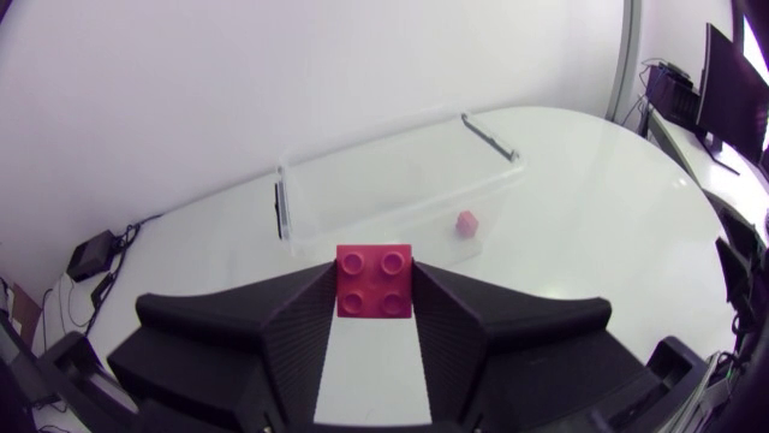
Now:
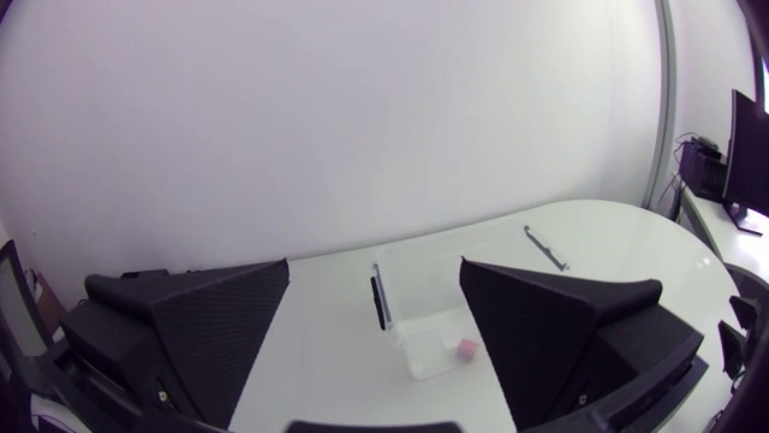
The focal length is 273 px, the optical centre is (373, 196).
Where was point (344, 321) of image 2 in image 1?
[272, 244]
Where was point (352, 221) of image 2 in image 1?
[278, 137]
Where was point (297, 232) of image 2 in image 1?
[223, 158]
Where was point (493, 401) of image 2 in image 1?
hidden
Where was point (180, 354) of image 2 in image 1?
on the gripper
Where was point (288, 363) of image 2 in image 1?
hidden
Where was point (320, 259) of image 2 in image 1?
[250, 183]
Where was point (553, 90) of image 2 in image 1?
out of view
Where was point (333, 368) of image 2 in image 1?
hidden
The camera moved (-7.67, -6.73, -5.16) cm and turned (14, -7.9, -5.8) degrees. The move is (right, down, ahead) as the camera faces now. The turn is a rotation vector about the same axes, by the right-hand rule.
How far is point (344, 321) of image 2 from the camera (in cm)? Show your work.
Same point in image 1: (272, 244)
Lens distortion: too large to triangulate
Depth ≈ 51.0 cm
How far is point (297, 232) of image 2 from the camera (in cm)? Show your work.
Same point in image 1: (223, 158)
Lens distortion: too large to triangulate
Depth ≈ 68.0 cm
